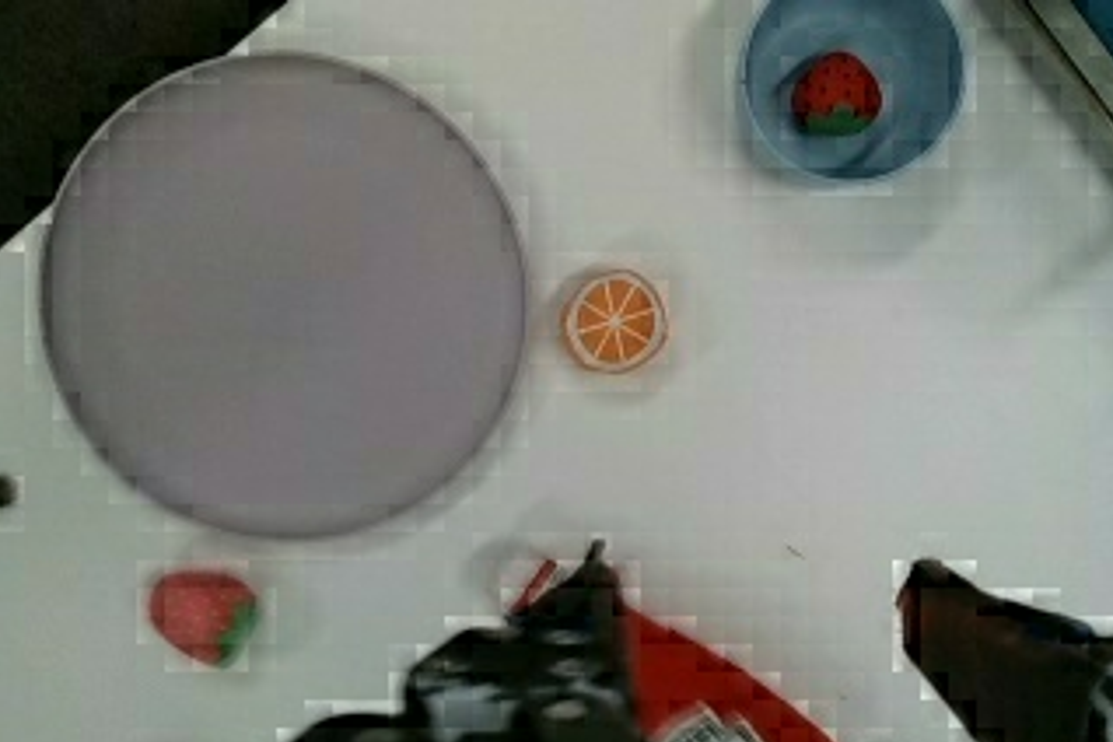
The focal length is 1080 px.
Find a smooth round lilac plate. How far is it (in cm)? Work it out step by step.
Location: (281, 292)
Edge pixels: (43, 295), (526, 295)
Span in the image = 526 - 43 = 483 px
Real span ≈ 24.8 cm
Distance from the camera = focal length · real span / span in the image = 1080 · 24.8 / 483 = 55.5 cm
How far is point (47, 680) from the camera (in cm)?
58.4
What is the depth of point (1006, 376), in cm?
59.0
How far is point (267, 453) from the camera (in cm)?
56.8
